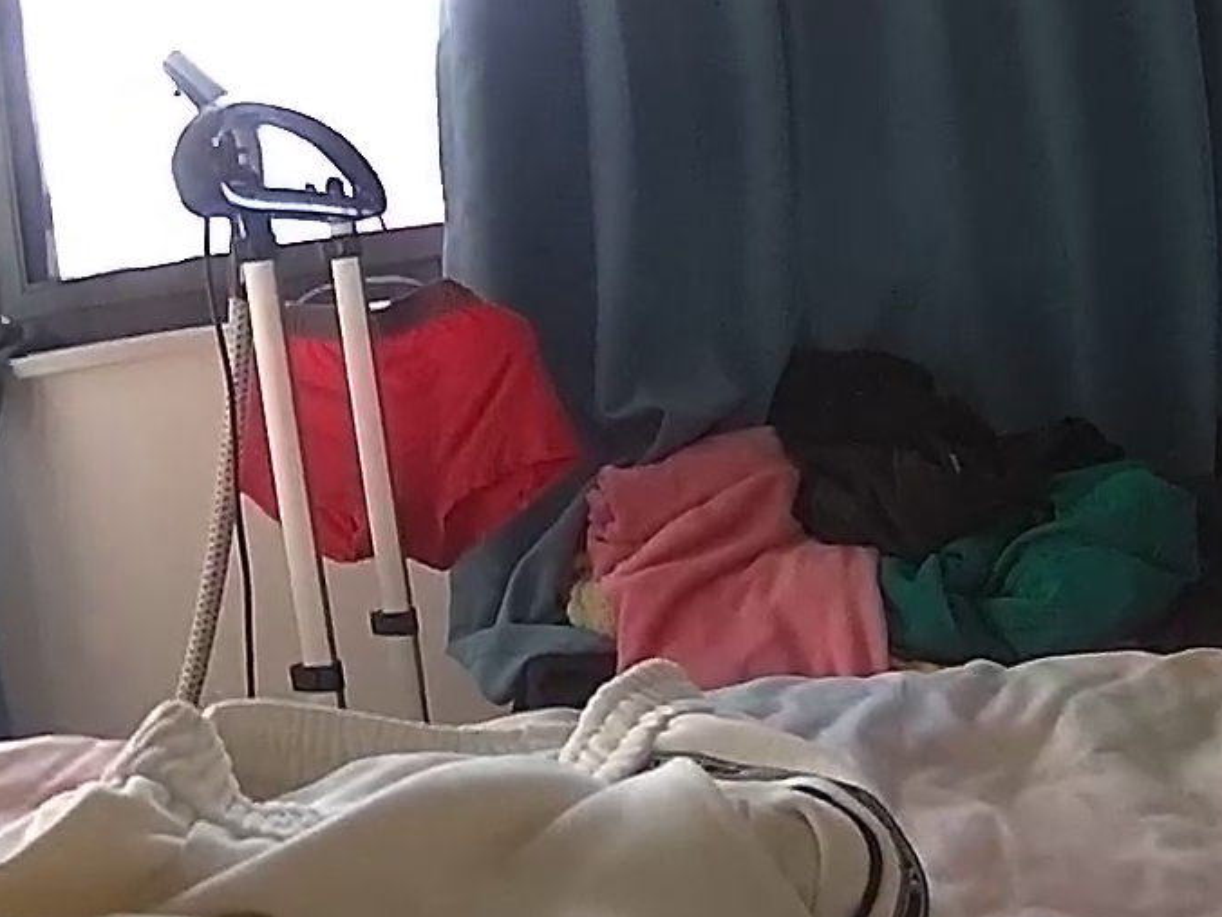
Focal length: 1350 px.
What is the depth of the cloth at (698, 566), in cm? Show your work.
Actual size ≈ 26.7 cm
Edges: (598, 581), (847, 546)
Apparent size = √((847 − 598)² + (581 − 546)²) = 251 px
Depth = focal length × actual size ÷ apparent size = 1350 × 26.7 ÷ 251 = 143.6 cm
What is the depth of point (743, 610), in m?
1.33
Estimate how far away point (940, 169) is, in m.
1.53
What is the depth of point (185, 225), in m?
1.85
